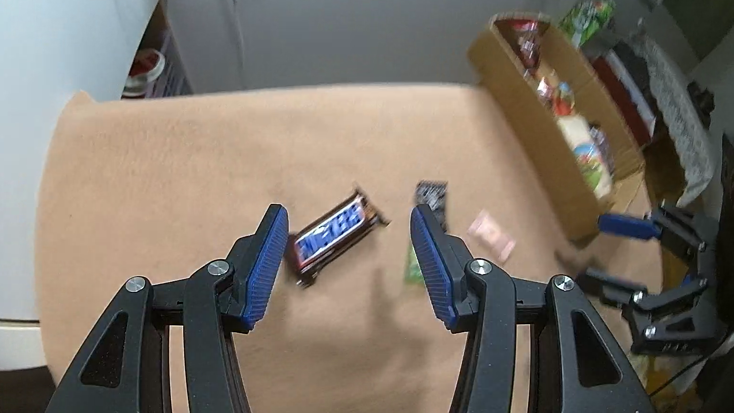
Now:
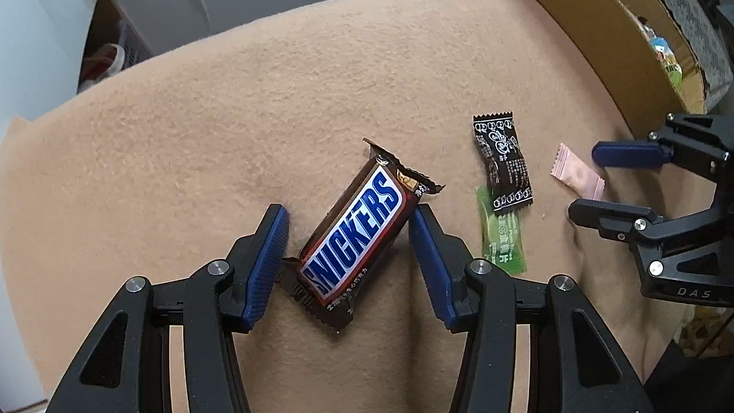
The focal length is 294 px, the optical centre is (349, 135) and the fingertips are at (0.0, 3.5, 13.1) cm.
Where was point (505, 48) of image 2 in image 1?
[457, 141]
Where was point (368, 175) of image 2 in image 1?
[347, 203]
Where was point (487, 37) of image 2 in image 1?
[447, 131]
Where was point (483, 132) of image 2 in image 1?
[422, 192]
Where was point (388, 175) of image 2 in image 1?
[360, 205]
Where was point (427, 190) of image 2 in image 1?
[378, 221]
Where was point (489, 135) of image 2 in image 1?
[426, 194]
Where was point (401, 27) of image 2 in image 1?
[387, 115]
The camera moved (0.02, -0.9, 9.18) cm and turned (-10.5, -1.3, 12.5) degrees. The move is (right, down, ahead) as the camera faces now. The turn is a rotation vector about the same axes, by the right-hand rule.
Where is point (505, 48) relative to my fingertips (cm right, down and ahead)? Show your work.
Same point in image 1: (457, 141)
Lens distortion: too large to triangulate
Depth ≈ 16.6 cm
Right of the camera ≈ 10.1 cm
Down from the camera ≈ -5.6 cm
From the fingertips = (right, down, depth) - fingertips = (10.1, -5.6, 16.6) - (0.0, 3.5, 13.1) = (10.1, -9.1, 3.5) cm
Between the fingers? no
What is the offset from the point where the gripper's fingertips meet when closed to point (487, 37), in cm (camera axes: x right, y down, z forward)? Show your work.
Same point in image 1: (447, 131)
Lens distortion: too large to triangulate
Depth ≈ 16.7 cm
Right of the camera ≈ 8.9 cm
Down from the camera ≈ -6.3 cm
From the fingertips = (right, down, depth) - fingertips = (8.9, -6.3, 16.7) - (0.0, 3.5, 13.1) = (8.9, -9.8, 3.6) cm
Between the fingers? no
